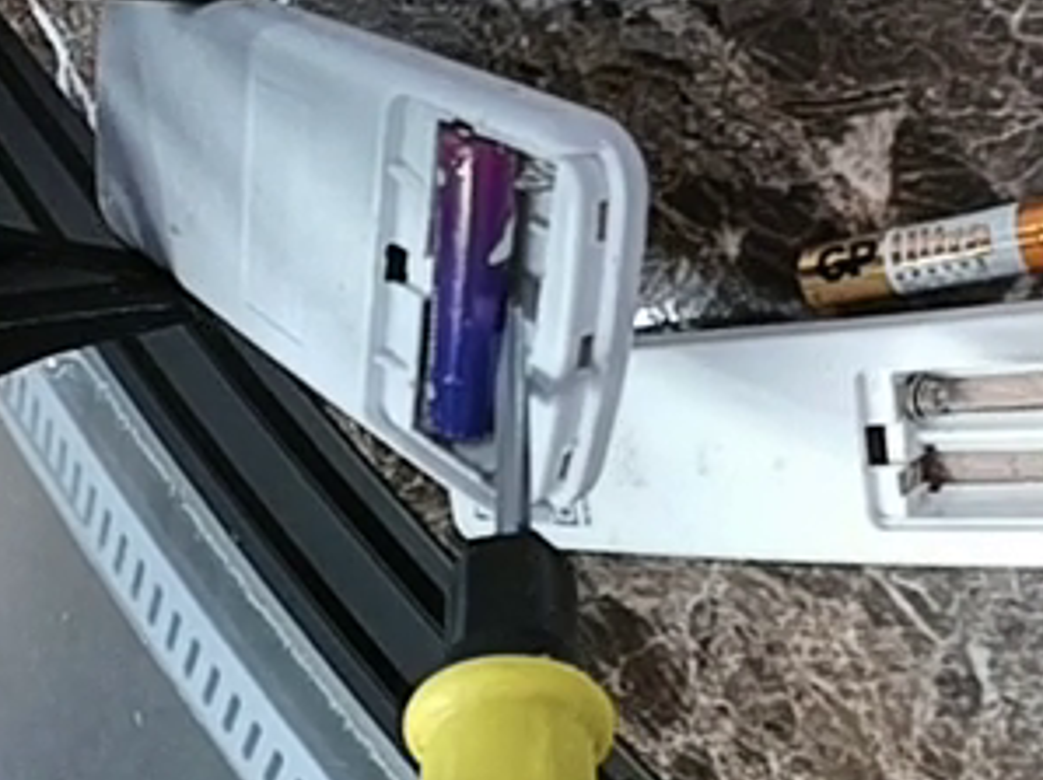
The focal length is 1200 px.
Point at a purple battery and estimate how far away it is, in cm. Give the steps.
Pixel: (477, 173)
Edge pixels: (460, 443), (480, 139)
Span in the image = √((480 - 460)² + (443 - 139)²) = 305 px
True span ≈ 4.0 cm
Distance from the camera = focal length × true span / span in the image = 1200 × 4.0 / 305 = 15.7 cm
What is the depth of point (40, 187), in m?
0.375
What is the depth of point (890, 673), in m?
0.187
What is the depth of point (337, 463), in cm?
28.0
